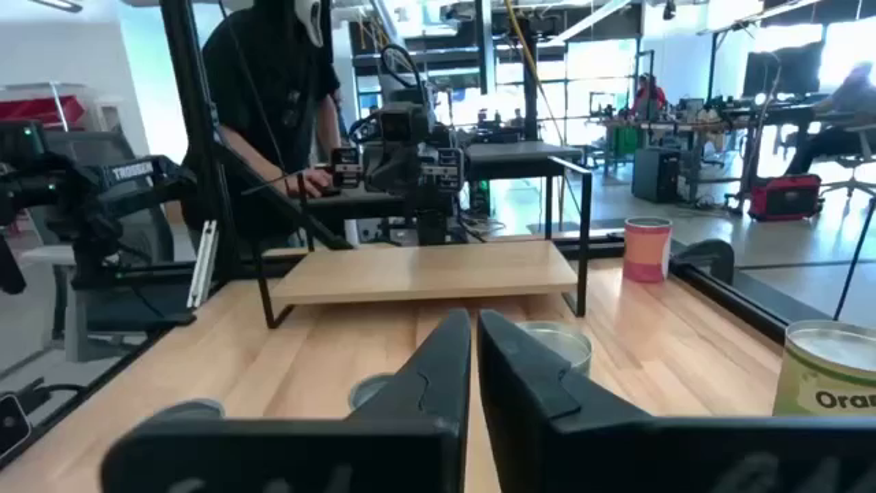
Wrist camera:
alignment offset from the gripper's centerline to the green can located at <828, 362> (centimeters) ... right by 23, down by 10
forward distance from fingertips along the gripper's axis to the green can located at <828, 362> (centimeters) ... 13
